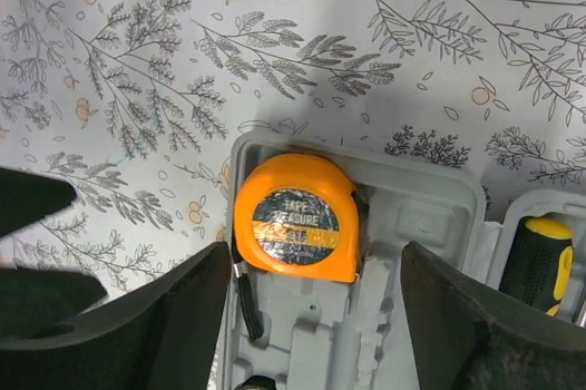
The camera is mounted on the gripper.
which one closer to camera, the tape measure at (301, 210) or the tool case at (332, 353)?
tape measure
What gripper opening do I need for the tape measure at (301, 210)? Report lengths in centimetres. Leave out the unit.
5.8
